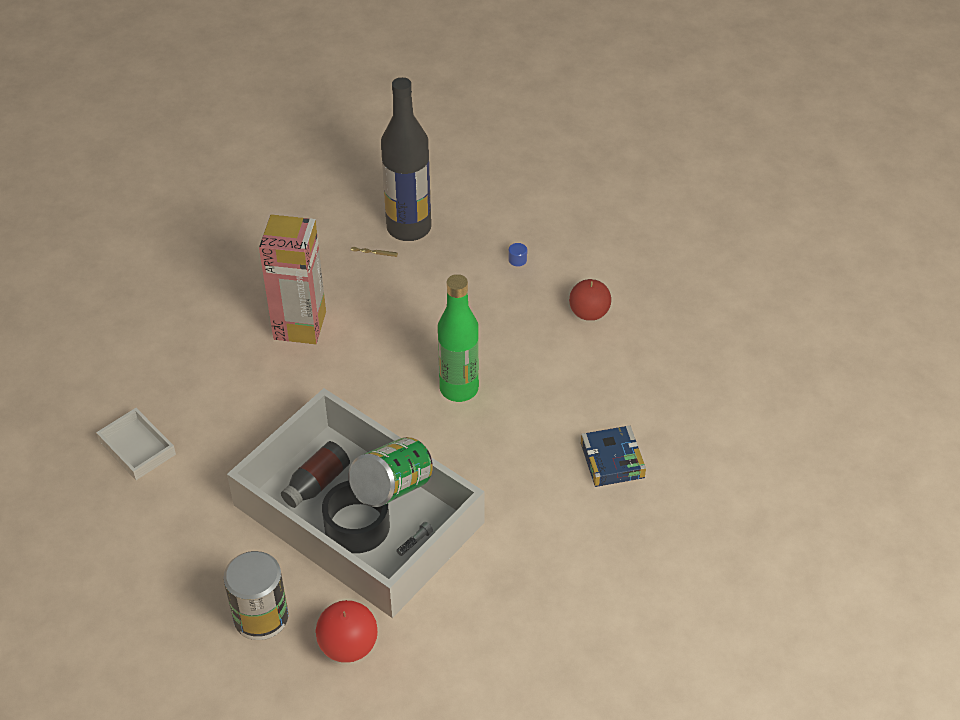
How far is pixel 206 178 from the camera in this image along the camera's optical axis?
259.8cm

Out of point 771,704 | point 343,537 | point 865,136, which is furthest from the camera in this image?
point 865,136

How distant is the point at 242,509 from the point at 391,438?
0.773 ft

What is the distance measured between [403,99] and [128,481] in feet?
2.328

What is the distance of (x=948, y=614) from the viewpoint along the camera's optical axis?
6.636ft

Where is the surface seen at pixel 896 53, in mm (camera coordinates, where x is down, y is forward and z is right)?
(-579, 2824, 787)

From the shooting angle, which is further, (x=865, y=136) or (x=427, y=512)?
(x=865, y=136)

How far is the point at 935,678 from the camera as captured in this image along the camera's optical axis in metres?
1.959

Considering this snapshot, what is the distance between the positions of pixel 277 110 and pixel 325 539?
100.2 cm

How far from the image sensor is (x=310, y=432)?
2200 mm

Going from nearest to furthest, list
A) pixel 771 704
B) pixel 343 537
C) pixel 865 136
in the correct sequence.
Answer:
pixel 771 704 → pixel 343 537 → pixel 865 136

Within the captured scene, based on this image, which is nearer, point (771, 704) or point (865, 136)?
point (771, 704)

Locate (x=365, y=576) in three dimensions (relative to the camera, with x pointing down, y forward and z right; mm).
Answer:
(288, 1991, -153)

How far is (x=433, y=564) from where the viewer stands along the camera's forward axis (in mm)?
2045

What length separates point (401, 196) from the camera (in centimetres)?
241.9

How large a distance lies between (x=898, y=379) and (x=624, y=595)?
58.9cm

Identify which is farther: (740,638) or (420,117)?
(420,117)

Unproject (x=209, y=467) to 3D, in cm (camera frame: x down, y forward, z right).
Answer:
(15.7, 218.7, -39.6)

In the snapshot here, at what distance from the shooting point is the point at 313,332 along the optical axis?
91.43 inches

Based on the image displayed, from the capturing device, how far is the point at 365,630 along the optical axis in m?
1.935

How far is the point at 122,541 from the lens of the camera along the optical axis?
6.897 feet

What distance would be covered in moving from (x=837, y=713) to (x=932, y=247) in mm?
899

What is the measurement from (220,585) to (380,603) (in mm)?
227
